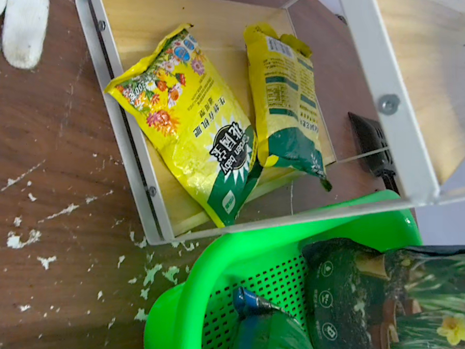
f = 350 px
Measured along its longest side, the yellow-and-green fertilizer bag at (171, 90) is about 14 cm.
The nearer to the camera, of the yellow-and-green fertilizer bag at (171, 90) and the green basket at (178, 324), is the green basket.
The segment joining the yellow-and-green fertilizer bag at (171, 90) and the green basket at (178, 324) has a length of 15 cm.
